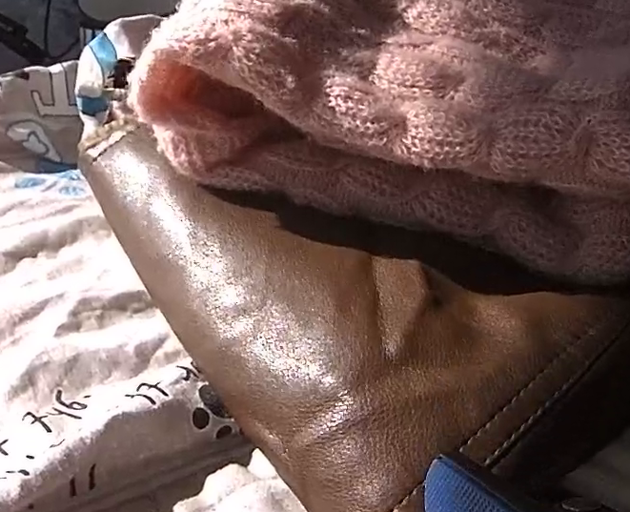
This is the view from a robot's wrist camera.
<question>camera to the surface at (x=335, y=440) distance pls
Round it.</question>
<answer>The depth is 16 cm.</answer>
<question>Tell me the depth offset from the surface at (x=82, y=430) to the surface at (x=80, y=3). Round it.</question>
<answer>That's about 41 cm.</answer>
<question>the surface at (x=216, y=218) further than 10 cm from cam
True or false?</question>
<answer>true</answer>
